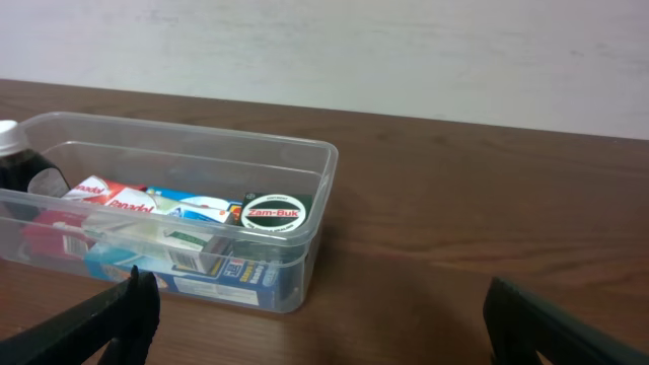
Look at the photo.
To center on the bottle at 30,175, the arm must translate left.
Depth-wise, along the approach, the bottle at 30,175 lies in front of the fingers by twenty centimetres.
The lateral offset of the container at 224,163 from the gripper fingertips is ten centimetres left.
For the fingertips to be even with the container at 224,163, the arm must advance twenty-five centimetres.
